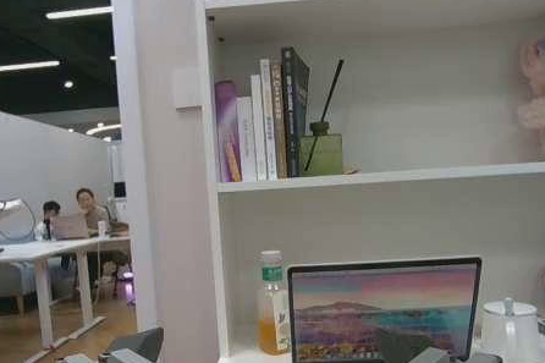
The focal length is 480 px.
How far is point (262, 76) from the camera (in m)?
0.950
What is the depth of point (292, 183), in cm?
91.2
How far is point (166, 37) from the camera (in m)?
1.154
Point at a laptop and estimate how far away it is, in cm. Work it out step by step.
Position in the image: (381, 313)
Edges: (291, 320), (476, 310)
Size in the image = √((476 - 291)² + (320 - 310)²) = 185 px
Real size ≈ 29.7 cm
Distance from the camera = focal length × real size / size in the image = 480 × 29.7 / 185 = 77.1 cm
